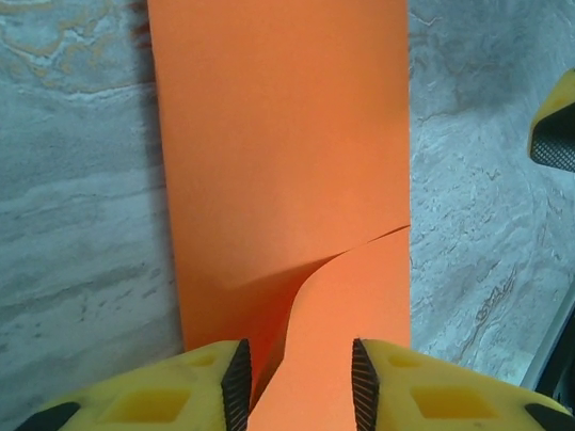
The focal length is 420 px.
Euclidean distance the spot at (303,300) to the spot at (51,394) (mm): 65
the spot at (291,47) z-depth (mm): 108
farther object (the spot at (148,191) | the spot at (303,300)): spot at (303,300)
